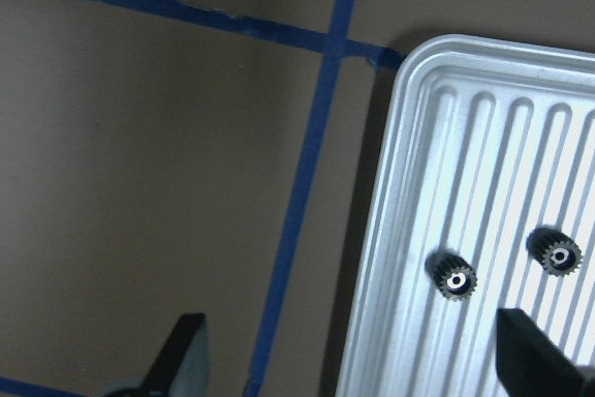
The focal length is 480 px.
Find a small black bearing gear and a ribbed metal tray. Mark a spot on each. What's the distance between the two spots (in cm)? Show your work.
Small black bearing gear: pixel (553, 247), depth ≈ 25.1 cm
Ribbed metal tray: pixel (511, 138), depth ≈ 25.1 cm
Offset across the image ≈ 6.2 cm
Depth offset = 25.1 - 25.1 = 0.0 cm
Distance = √(offset across the image² + depth offset²) = √(6.2² + 0.0²) = 6.2 cm
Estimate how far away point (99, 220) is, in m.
0.27
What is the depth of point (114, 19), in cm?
24.4
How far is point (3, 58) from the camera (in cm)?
24.9
